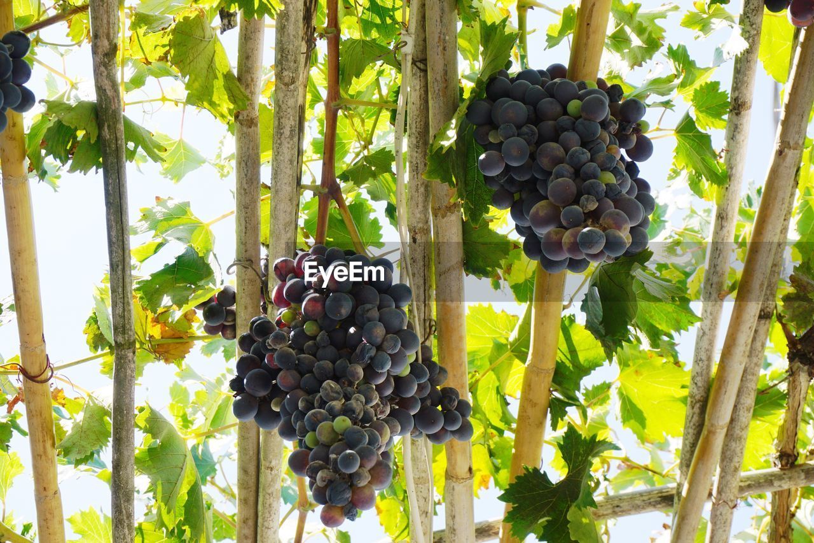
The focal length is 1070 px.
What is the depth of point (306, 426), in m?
0.858
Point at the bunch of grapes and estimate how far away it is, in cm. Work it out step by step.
Pixel: (342, 379)
Edges: (305, 252), (374, 504)
Span in the image = √((374 - 305)² + (504 - 252)²) = 261 px
Real span ≈ 22.0 cm
Depth = focal length · real span / span in the image = 1070 · 22.0 / 261 = 90.2 cm
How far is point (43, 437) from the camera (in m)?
1.139
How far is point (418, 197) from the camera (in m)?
1.037
